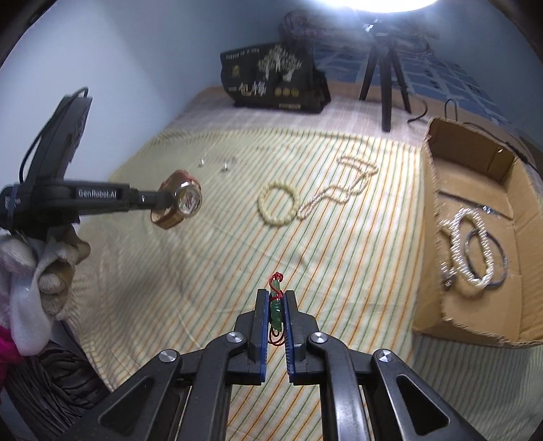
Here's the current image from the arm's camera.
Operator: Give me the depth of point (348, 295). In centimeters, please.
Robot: ~17.5 centimeters.
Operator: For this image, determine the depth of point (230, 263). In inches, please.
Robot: ~8.8 inches.
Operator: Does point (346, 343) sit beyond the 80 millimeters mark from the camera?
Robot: Yes.
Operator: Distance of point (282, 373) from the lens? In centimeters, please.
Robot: ~14.9 centimeters.
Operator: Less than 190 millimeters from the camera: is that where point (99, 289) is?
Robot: No.
